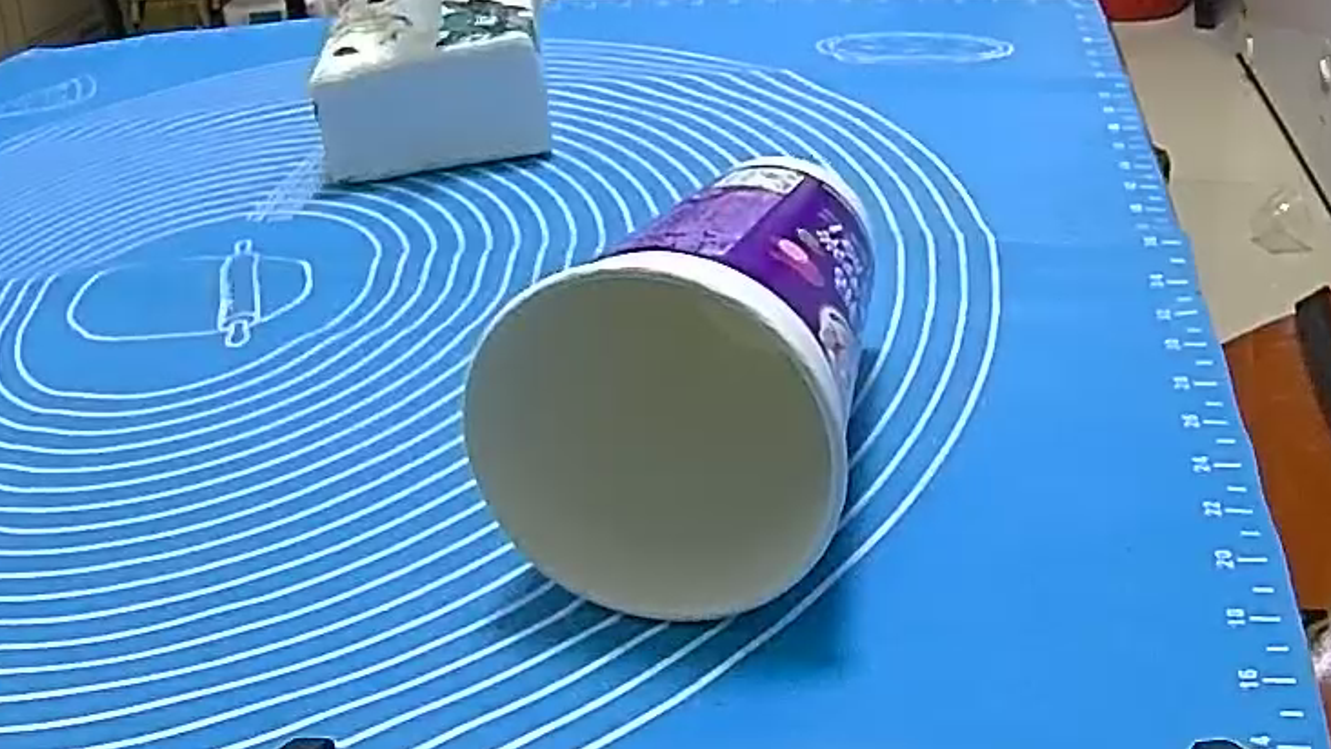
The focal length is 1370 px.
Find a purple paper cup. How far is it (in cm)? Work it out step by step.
Location: (660, 402)
Edge pixels: (476, 358), (853, 406)
Apparent size = sqrt((853 - 476)^2 + (406 - 358)^2) = 380 px
True size: about 7.7 cm
Distance = focal length * true size / apparent size = 1370 * 7.7 / 380 = 27.8 cm
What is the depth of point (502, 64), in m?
0.496
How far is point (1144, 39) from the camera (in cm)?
198.0
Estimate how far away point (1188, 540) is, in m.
0.307
